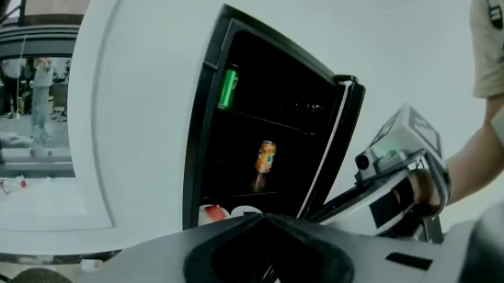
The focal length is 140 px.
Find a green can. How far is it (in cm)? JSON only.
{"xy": [229, 87], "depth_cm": 33.3}
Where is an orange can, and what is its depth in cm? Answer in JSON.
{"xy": [264, 157], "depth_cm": 49.7}
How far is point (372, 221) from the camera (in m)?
0.08
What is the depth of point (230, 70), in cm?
31.6
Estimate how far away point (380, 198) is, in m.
0.08
